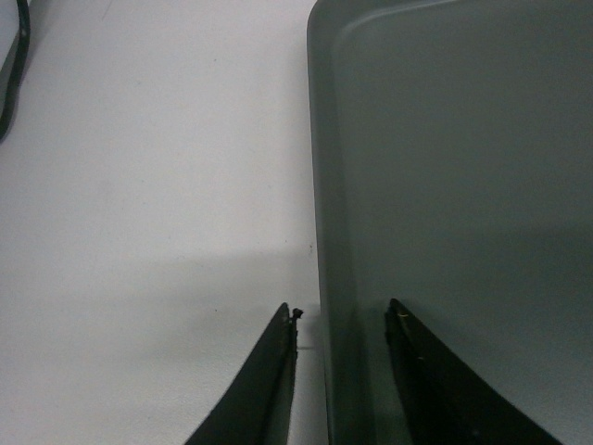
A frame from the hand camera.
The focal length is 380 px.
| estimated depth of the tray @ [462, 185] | 0.119 m |
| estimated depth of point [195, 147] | 0.158 m |
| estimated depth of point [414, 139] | 0.131 m |
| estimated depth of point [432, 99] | 0.137 m |
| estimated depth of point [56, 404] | 0.117 m |
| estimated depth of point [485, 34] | 0.146 m |
